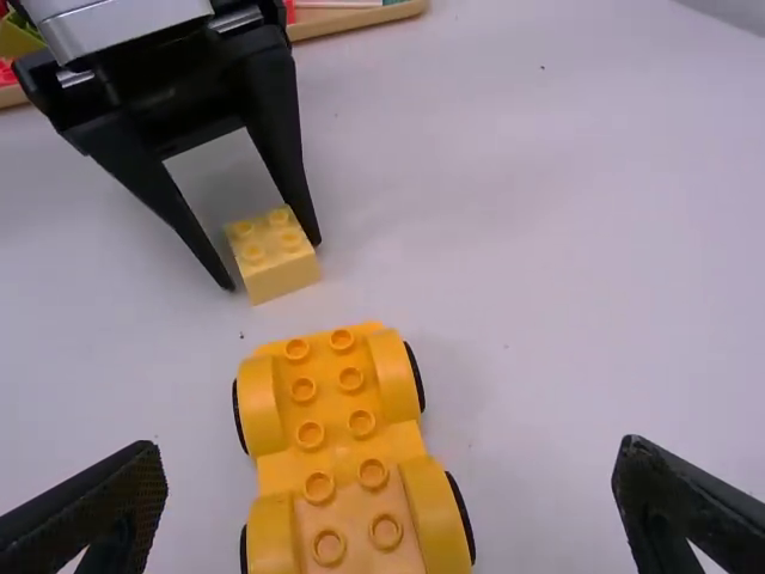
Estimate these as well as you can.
(1) Tell me the width of the lighter yellow block located at (275, 254) in the real world. Don't use digits.
Solution: three centimetres
